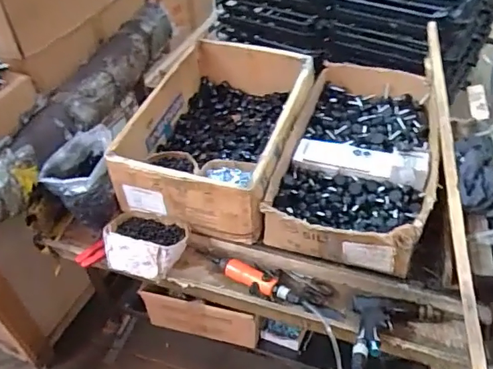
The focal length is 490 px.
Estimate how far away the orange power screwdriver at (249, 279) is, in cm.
105.1
